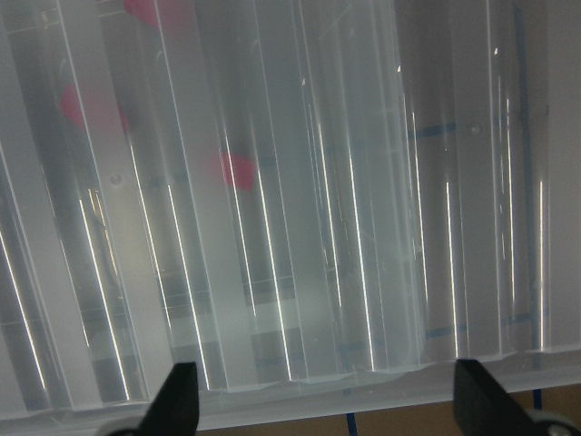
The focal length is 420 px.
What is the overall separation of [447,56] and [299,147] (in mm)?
115

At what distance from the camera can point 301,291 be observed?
1.035ft

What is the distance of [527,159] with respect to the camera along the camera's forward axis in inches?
11.47

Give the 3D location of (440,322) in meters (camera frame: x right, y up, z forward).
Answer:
(0.110, -0.081, 0.318)

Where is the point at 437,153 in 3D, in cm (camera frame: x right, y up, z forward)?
(9.8, 4.3, 29.2)

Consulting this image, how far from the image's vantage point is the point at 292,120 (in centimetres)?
29.0

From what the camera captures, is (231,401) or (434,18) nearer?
(434,18)

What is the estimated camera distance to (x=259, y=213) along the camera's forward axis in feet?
0.995

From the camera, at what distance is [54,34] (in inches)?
11.02

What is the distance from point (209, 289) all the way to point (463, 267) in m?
0.189

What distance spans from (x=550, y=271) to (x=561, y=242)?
0.87 inches

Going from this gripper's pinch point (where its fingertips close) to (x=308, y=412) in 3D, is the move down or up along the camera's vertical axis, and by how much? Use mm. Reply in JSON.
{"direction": "down", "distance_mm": 92}

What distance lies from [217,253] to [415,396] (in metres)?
0.185

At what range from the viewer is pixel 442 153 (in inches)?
11.50

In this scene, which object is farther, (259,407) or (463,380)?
(259,407)

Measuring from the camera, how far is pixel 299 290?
315 mm

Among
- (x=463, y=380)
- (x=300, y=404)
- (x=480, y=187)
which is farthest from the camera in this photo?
(x=300, y=404)

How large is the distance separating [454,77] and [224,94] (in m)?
0.156

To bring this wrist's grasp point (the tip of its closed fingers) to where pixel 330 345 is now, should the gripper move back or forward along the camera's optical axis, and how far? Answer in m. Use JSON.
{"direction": "forward", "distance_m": 0.164}

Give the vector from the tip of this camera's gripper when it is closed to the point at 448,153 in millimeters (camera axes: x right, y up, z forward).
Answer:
(95, 103, 132)

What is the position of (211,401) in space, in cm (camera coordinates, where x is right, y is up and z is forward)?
(-6.6, -14.6, 32.9)

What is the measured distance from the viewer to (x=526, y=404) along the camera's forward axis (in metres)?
0.535

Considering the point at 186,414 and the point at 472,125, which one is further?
the point at 472,125

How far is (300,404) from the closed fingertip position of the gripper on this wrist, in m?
0.186

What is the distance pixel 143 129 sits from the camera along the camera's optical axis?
29.1 centimetres

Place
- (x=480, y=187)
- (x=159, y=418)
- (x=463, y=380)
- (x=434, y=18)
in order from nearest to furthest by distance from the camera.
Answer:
(x=159, y=418) < (x=463, y=380) < (x=434, y=18) < (x=480, y=187)
